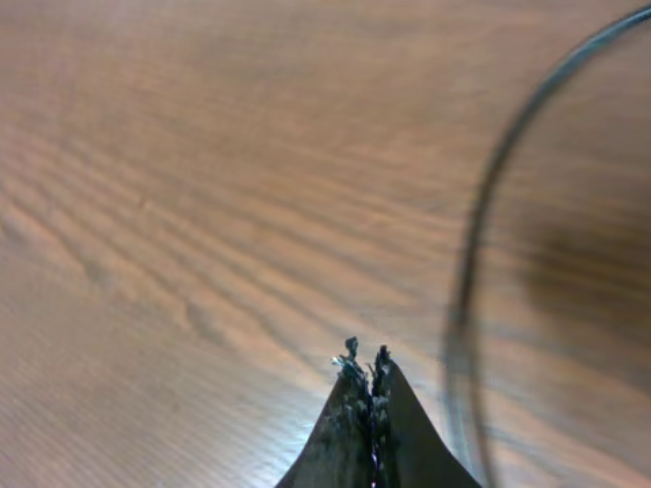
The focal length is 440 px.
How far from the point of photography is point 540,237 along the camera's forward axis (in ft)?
0.541

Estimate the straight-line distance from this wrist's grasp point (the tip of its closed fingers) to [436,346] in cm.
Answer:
8.8

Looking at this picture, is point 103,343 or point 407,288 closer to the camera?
point 407,288

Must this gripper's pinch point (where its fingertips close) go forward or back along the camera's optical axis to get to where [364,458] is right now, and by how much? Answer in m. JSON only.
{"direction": "back", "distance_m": 0.031}

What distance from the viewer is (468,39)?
19.4 cm

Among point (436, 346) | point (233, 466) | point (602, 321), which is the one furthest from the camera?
point (233, 466)

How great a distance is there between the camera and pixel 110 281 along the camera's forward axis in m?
0.256

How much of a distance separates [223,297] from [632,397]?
0.577 ft

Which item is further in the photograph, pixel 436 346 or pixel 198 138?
pixel 198 138

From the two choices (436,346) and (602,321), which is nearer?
(602,321)

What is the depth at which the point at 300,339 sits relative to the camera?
0.199 m

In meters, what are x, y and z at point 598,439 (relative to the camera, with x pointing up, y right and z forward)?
(-0.068, 0.094, 0.144)

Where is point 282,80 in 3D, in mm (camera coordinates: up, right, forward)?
(86, -22, 233)

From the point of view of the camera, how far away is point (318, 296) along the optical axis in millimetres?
200

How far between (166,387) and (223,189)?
104mm

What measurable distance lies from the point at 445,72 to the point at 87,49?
9.81 inches

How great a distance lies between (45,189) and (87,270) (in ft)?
0.241

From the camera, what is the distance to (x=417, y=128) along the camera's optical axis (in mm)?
196

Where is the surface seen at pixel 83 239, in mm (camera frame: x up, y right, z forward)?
(3, -143, 272)

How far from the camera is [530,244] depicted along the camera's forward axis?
166 mm

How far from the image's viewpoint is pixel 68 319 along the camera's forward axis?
0.263 m

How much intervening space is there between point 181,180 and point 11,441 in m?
0.179

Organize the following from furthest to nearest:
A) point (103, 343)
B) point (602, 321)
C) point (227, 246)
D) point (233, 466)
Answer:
point (103, 343) → point (227, 246) → point (233, 466) → point (602, 321)

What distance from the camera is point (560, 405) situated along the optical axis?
151 millimetres

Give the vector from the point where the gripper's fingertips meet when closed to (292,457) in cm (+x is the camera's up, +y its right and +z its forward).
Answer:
(-5.7, -2.1, 9.5)

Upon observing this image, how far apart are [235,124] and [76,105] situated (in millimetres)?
133

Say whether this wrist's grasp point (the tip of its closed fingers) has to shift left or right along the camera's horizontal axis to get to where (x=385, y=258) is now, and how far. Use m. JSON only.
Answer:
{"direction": "right", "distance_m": 0.020}
